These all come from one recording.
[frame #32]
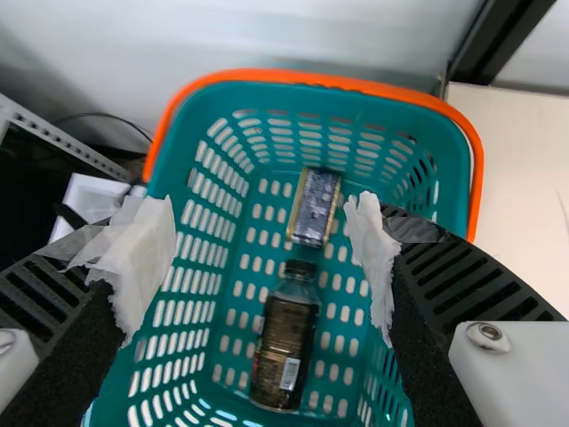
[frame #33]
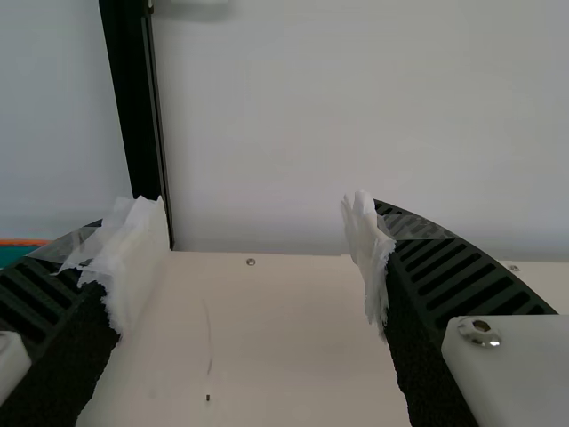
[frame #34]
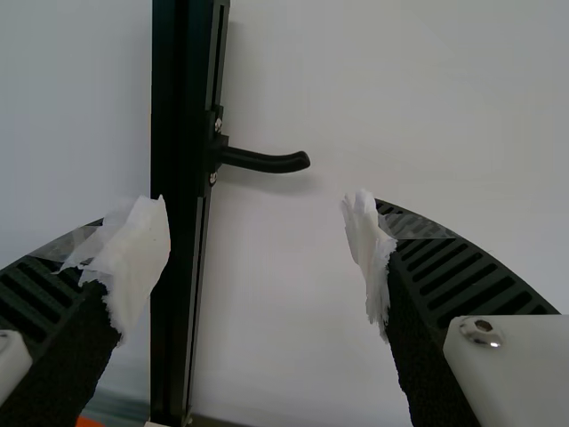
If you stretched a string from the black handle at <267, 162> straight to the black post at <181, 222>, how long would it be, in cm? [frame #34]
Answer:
9.3
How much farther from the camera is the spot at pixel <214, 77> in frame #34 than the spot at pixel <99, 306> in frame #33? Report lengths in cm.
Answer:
17.3
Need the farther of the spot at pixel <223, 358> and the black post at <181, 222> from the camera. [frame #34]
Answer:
spot at pixel <223, 358>
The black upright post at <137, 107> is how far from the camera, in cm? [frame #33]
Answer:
41.7
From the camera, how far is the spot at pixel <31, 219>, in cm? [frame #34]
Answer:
37.6
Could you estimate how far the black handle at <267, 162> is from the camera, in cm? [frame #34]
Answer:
28.2
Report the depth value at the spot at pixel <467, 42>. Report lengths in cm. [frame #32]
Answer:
31.4
